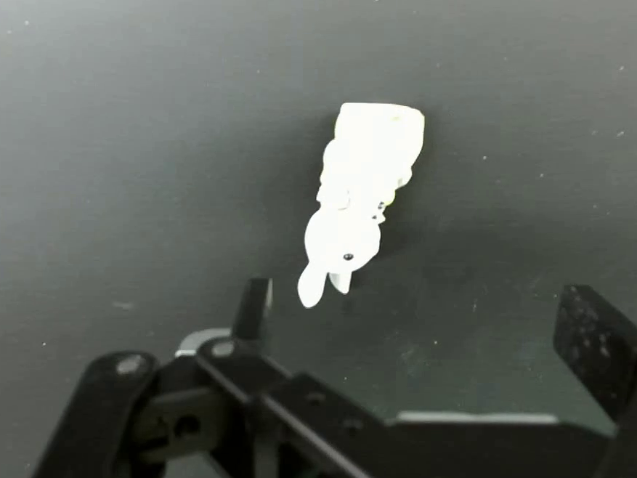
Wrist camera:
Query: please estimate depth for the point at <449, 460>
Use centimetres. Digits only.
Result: 8.1
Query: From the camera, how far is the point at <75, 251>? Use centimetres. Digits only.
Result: 26.8
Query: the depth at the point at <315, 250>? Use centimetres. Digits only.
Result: 23.3
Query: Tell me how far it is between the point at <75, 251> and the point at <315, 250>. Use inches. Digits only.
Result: 5.0
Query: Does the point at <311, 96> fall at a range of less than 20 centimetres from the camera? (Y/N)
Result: N
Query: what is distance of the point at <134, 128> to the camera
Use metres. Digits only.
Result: 0.241
